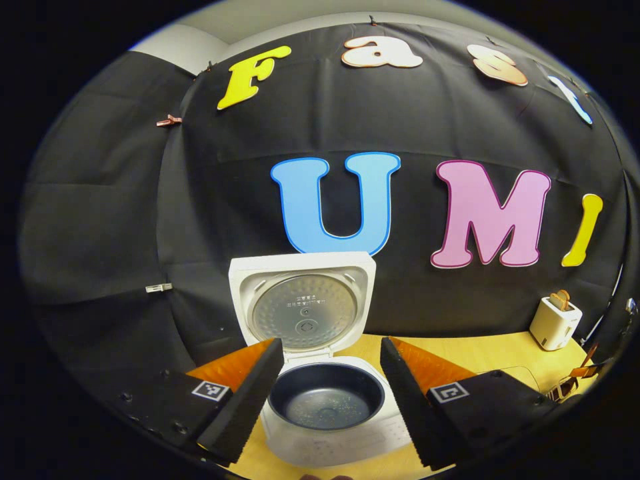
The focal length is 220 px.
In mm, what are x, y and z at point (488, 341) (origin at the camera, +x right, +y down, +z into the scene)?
(610, 425, 512)

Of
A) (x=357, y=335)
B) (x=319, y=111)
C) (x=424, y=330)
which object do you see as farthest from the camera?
(x=424, y=330)

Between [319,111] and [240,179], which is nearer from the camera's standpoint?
[319,111]

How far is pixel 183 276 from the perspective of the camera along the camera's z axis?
0.673m

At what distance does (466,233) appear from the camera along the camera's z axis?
433 millimetres

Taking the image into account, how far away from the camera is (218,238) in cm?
70.6

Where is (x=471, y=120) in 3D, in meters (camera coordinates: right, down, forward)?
(0.356, -0.333, 0.336)

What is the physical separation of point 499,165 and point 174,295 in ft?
3.647

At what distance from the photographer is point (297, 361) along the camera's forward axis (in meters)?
0.379

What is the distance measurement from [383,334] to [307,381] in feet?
1.275

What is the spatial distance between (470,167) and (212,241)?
83.8 centimetres

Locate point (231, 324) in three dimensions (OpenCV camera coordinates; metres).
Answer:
(-0.371, 0.391, 0.766)

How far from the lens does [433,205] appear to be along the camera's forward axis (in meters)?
0.447

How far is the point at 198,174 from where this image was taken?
658mm

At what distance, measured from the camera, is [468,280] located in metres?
0.478

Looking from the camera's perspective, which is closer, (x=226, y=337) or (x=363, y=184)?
(x=363, y=184)

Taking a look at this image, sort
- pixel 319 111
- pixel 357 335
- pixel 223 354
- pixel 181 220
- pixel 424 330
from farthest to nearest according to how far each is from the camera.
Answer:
pixel 223 354, pixel 181 220, pixel 424 330, pixel 319 111, pixel 357 335

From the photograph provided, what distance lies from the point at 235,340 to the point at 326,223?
69.5cm

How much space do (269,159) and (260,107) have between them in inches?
8.22

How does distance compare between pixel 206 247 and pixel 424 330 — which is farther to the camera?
pixel 206 247

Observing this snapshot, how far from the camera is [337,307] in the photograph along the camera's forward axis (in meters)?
0.368

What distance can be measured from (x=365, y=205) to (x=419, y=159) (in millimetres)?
183

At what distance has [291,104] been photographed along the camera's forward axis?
1.604ft
